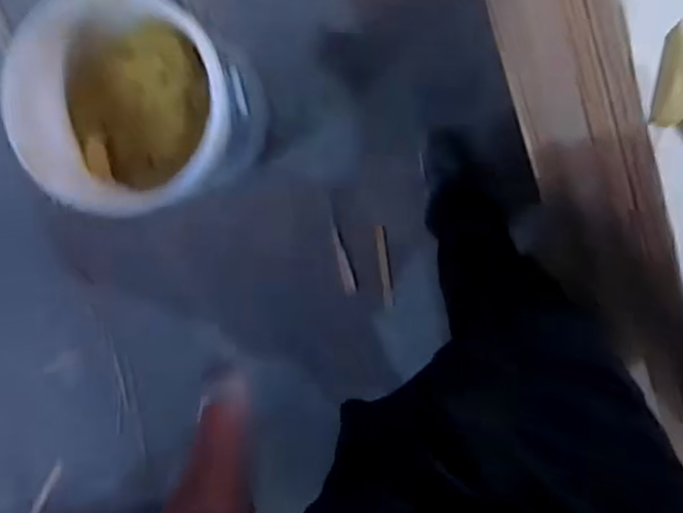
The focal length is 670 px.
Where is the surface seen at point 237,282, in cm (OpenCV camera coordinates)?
(-25.2, 6.2, 161.9)

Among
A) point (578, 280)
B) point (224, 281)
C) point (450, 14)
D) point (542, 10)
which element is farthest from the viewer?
point (224, 281)

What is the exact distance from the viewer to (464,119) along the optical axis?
1497 millimetres

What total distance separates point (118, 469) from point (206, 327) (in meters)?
0.626

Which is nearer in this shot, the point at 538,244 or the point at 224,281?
the point at 538,244

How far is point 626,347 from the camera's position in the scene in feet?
3.833

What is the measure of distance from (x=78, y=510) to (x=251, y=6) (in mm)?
1555

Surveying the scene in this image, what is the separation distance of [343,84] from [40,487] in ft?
4.974

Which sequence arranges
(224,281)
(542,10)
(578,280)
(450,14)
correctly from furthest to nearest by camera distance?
1. (224,281)
2. (450,14)
3. (578,280)
4. (542,10)

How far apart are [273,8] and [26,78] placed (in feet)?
2.120

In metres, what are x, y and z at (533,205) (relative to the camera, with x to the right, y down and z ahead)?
(0.361, -0.095, 1.254)

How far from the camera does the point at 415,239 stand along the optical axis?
1.636m

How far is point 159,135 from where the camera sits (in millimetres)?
1170

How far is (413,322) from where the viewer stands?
1.674m

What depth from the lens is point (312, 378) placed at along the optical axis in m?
1.765

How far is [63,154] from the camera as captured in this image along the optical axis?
44.36 inches

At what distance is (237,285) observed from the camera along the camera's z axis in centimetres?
162.8

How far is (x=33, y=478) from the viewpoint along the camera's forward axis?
206.1 centimetres

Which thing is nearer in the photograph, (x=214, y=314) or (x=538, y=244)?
(x=538, y=244)

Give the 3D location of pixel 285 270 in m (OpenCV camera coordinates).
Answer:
(-0.145, 0.035, 1.744)

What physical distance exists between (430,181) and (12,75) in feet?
2.989

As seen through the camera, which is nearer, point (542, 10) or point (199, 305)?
point (542, 10)

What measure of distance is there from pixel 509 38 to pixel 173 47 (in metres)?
0.572
